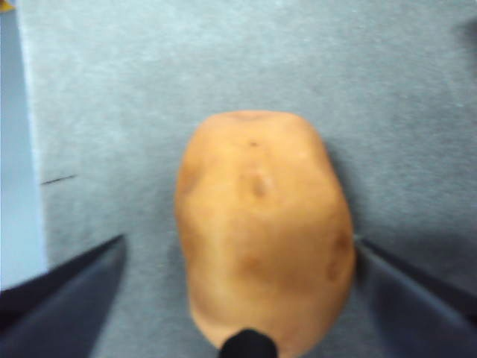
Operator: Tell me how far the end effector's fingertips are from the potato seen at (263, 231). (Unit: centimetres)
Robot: roughly 3.6 cm
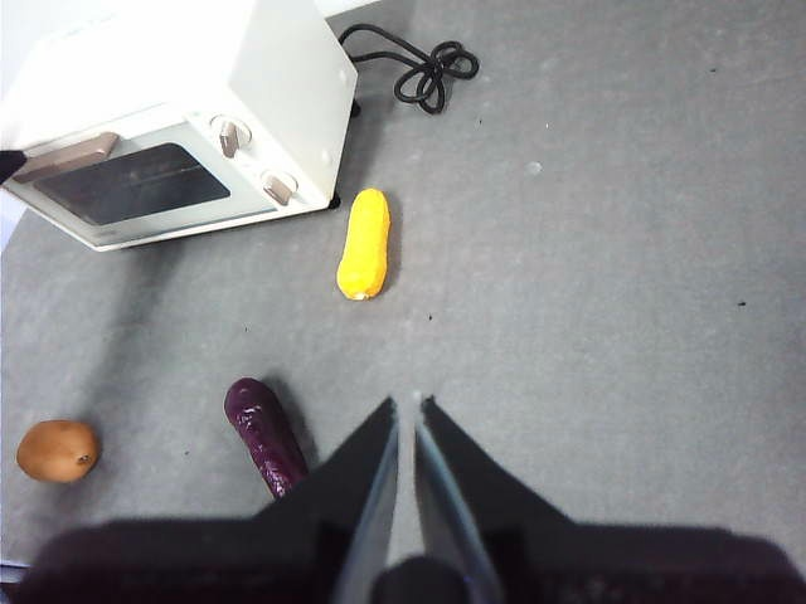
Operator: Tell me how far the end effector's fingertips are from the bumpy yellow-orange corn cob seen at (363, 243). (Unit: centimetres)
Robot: roughly 42.8 cm
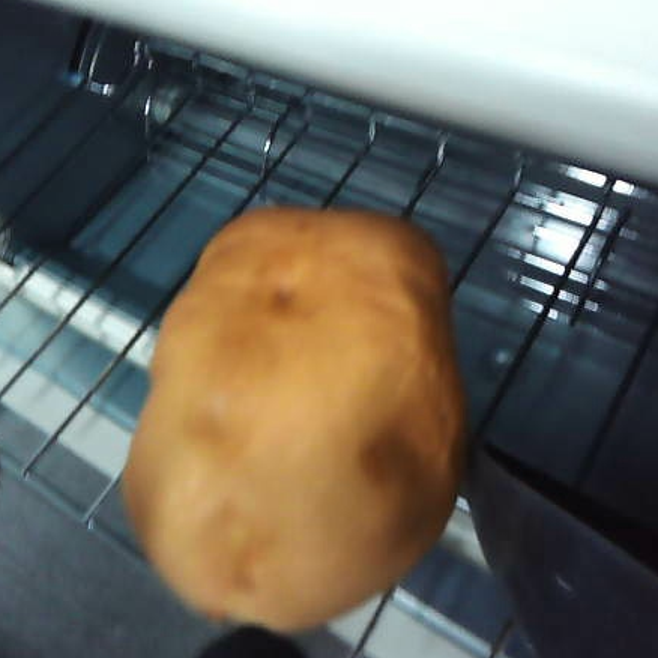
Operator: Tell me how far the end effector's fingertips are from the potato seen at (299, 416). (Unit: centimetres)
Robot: roughly 2.6 cm
